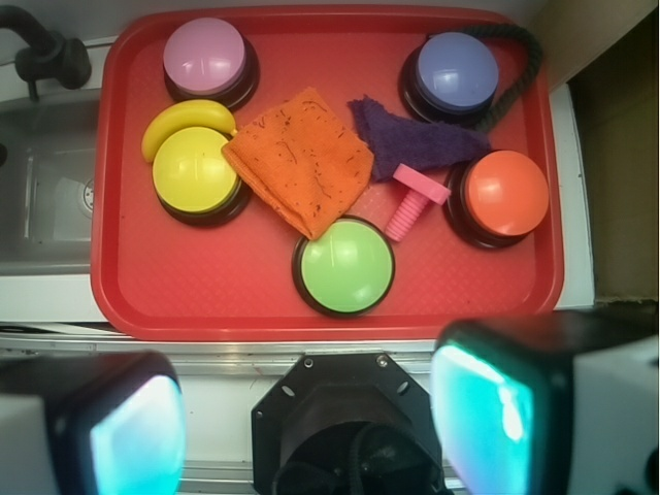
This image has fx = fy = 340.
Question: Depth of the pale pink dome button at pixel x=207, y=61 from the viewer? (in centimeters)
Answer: 27.9 centimeters

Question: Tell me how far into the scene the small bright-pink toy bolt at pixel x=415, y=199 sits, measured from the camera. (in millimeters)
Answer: 272 millimeters

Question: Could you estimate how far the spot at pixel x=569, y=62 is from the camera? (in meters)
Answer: 0.274 meters

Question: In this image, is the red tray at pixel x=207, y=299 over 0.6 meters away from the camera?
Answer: No

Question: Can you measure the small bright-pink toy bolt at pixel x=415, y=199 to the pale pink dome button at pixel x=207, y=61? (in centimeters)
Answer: 20.8 centimeters

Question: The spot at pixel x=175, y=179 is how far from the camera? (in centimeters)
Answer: 26.7 centimeters

